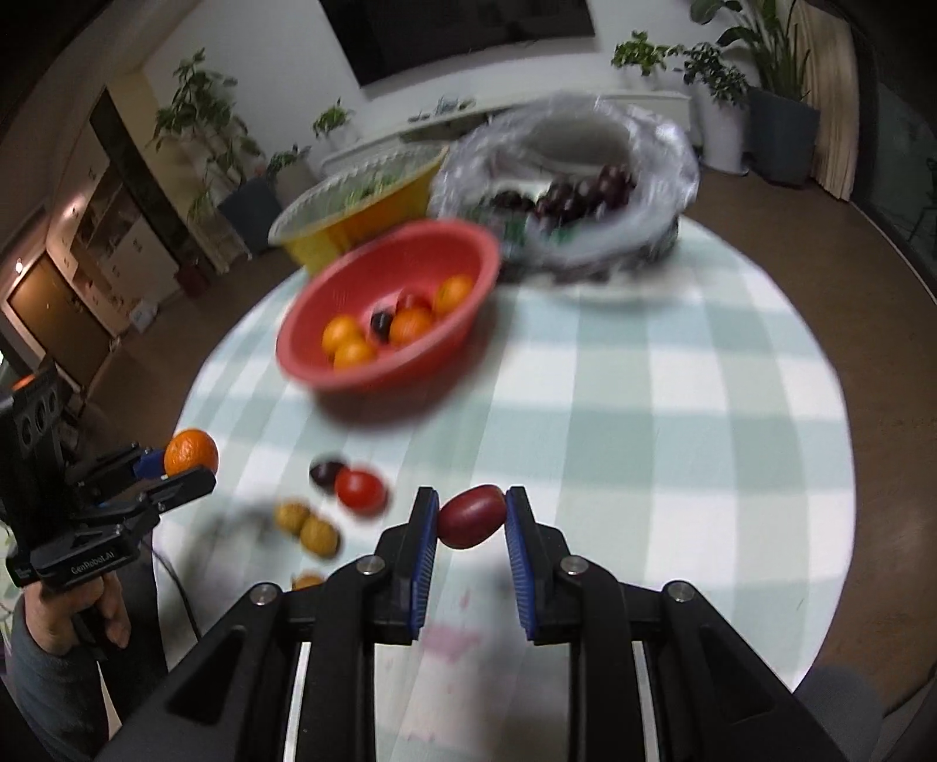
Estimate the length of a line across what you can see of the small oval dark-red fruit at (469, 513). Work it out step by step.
Physical size: about 1.8 cm
Edge pixels: (460, 493), (483, 541)
Apparent size = sqrt((483 - 460)^2 + (541 - 493)^2) = 53 px
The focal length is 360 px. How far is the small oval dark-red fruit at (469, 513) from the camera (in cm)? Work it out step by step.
Distance = focal length * physical size / apparent size = 360 * 1.8 / 53 = 12.2 cm
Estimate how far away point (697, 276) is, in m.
0.257
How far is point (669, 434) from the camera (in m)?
0.192
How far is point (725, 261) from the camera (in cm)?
25.9
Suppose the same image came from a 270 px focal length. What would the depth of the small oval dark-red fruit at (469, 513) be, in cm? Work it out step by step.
Distance = focal length * physical size / apparent size = 270 * 1.8 / 53 = 9.2 cm
